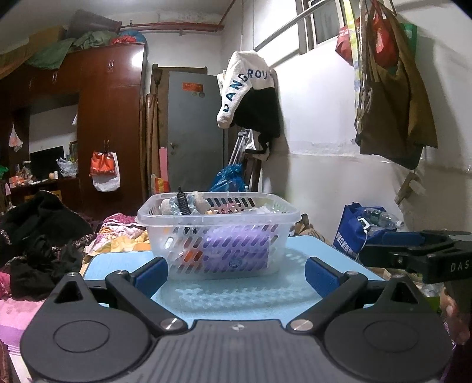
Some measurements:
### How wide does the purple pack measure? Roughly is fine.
5 inches

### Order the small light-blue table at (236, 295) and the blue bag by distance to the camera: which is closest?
the small light-blue table

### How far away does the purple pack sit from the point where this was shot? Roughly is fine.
15 inches

